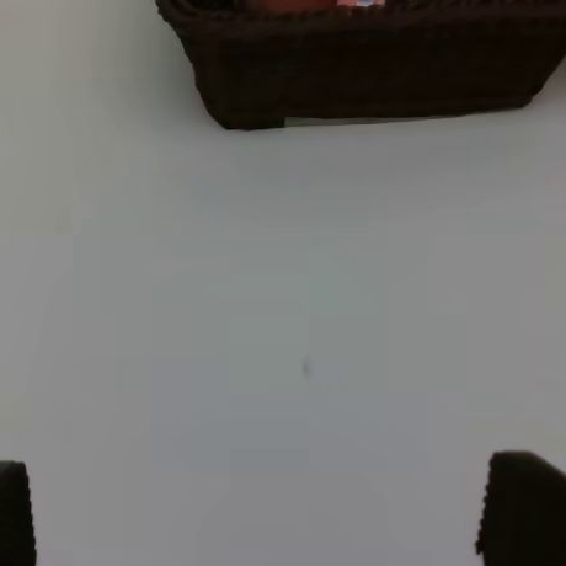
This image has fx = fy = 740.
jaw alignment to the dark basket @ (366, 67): 3 inches right, 1 inch up
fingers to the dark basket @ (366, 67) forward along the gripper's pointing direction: 16 inches
